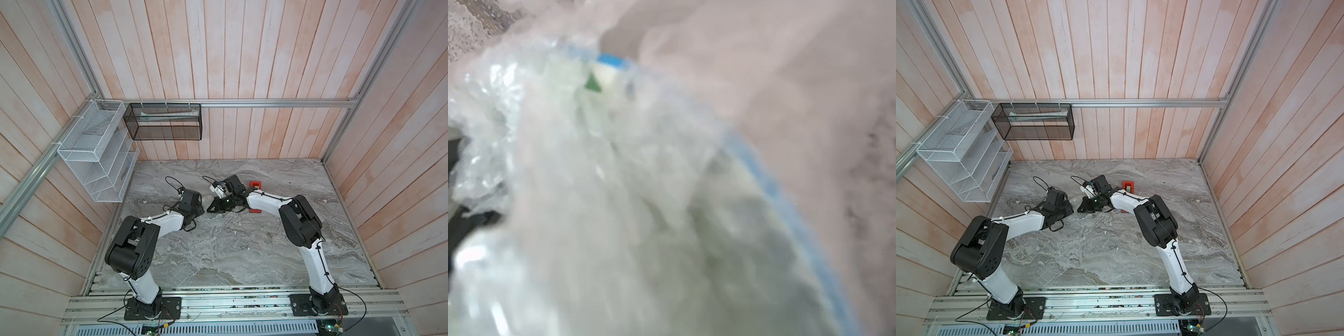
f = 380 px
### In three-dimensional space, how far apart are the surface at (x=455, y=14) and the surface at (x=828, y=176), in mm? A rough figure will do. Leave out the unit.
176

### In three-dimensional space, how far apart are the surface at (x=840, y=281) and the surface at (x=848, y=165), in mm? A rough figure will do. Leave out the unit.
25

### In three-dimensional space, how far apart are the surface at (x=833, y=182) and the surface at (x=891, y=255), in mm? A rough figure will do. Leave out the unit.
17

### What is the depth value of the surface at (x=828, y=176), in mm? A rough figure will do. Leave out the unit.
110

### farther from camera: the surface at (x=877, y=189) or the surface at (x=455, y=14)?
surface at (x=455, y=14)

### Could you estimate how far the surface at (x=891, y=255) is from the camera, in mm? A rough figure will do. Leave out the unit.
107

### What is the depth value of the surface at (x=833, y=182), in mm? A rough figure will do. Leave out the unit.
110

